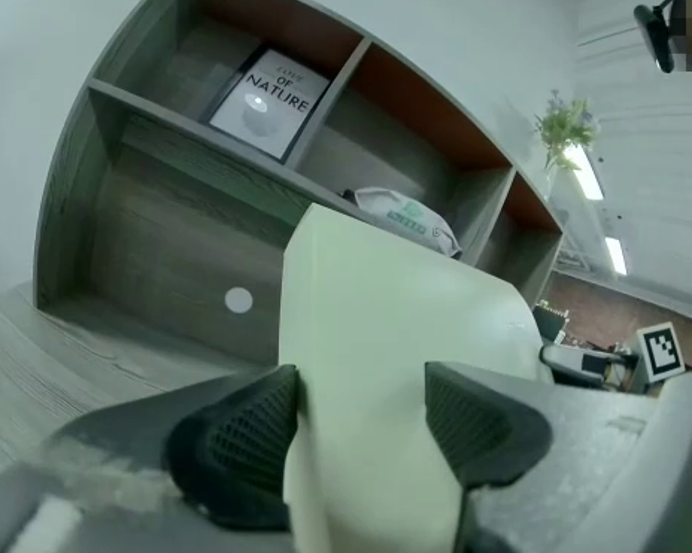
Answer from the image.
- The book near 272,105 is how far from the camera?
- Looks like 27.9 centimeters.
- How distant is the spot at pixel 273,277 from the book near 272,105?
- roughly 28.8 centimeters
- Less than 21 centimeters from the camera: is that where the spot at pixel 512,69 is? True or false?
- False.
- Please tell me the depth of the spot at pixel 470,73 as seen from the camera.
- Roughly 34.7 centimeters.
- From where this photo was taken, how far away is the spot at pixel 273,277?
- Depth: 39.2 centimeters.
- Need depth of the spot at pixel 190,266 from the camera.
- Approximately 34.7 centimeters.
